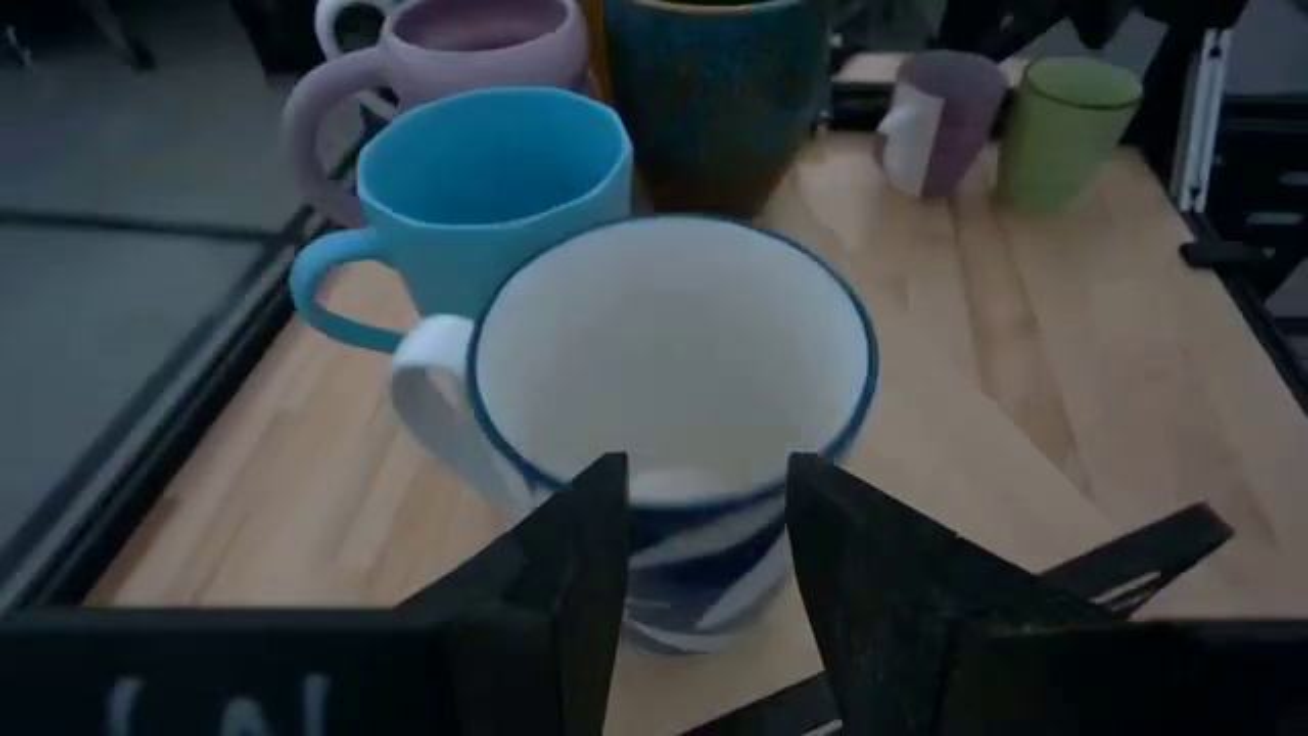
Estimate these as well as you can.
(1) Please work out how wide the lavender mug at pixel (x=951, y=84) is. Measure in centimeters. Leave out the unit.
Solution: 8.7
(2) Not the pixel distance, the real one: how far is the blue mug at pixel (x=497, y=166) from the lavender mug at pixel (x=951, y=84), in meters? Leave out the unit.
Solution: 0.443
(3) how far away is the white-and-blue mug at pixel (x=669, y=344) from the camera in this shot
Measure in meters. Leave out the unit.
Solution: 0.181
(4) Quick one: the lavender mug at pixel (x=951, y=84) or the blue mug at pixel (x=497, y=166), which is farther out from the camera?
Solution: lavender mug
